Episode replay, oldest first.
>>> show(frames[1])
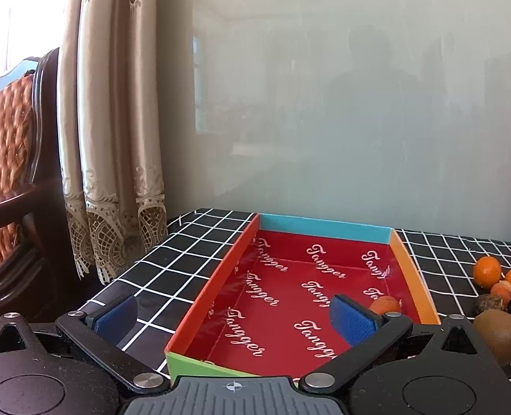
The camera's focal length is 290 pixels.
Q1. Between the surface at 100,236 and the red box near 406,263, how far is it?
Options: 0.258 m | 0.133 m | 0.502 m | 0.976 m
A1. 0.502 m

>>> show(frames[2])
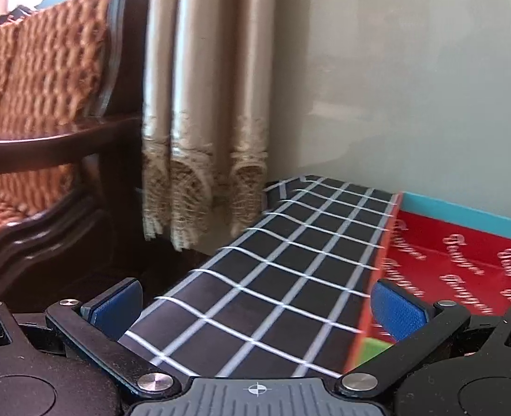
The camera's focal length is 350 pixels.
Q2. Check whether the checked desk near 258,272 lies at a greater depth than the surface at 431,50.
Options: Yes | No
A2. No

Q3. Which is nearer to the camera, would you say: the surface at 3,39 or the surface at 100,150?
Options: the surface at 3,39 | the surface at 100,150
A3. the surface at 100,150

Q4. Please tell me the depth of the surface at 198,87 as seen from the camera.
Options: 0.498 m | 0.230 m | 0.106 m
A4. 0.498 m

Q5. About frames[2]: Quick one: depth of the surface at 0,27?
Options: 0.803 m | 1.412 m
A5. 0.803 m

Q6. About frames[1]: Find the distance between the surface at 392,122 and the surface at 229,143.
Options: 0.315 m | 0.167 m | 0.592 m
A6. 0.315 m

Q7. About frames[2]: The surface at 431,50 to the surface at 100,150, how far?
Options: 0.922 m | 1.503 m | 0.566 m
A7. 0.566 m

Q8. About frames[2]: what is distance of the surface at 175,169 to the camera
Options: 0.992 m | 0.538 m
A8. 0.538 m

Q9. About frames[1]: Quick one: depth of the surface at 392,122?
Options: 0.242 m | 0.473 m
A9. 0.473 m

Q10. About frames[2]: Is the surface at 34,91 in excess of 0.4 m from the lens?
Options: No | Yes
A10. Yes

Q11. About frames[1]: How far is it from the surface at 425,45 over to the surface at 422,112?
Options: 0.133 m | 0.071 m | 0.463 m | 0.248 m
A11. 0.133 m

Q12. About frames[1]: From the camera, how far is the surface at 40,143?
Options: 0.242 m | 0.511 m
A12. 0.511 m

